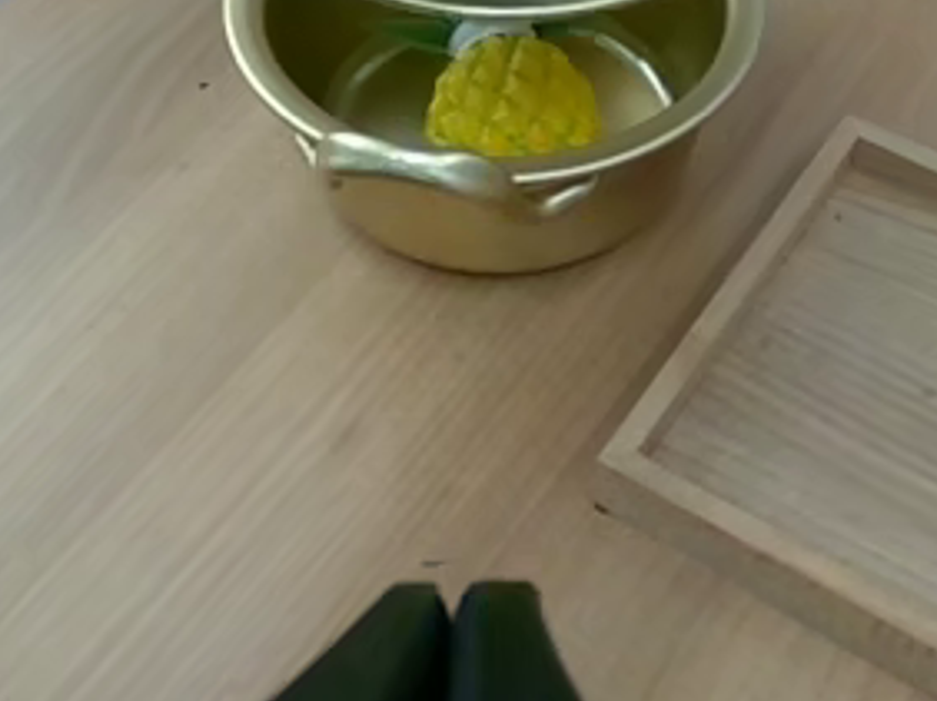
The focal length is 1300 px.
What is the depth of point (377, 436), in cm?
38.1
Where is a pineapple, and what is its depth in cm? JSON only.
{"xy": [510, 101], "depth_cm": 39.1}
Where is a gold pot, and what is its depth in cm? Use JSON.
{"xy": [323, 51], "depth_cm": 43.4}
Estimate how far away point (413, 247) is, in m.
0.405
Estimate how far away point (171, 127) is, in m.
0.456
